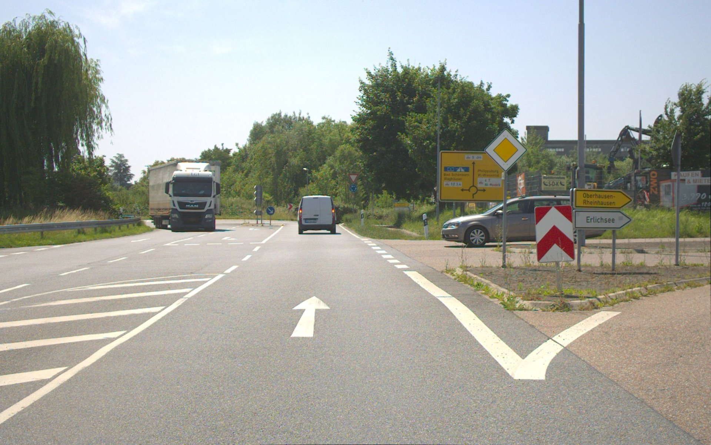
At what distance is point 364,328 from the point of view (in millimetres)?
14837

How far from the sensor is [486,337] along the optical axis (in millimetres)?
13836

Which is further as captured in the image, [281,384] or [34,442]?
[281,384]

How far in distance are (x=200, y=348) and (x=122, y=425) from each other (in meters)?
4.32

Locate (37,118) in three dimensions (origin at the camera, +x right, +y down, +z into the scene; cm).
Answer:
(-1950, -613, 7851)

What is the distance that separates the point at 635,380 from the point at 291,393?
2.91 metres

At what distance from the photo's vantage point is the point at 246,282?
2287cm

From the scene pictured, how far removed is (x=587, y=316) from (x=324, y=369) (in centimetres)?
538

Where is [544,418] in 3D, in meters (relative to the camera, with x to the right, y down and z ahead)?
(1.34, 1.39, 8.90)

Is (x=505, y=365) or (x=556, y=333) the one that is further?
(x=556, y=333)

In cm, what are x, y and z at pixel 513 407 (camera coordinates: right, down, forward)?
(118, 139, 938)

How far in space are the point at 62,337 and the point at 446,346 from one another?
4404 millimetres

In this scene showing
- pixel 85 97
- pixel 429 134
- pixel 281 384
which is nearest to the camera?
pixel 281 384

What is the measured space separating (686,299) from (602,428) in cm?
1030

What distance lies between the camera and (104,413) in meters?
9.24

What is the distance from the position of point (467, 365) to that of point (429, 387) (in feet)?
4.48

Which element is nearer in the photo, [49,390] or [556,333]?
[49,390]

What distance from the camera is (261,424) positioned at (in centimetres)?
871

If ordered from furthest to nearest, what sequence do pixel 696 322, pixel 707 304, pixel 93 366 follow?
pixel 707 304
pixel 696 322
pixel 93 366

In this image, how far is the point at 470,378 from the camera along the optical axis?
10.8m

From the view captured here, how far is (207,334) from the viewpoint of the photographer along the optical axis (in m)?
14.3

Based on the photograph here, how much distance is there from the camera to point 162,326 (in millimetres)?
15286

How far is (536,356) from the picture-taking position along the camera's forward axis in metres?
12.4
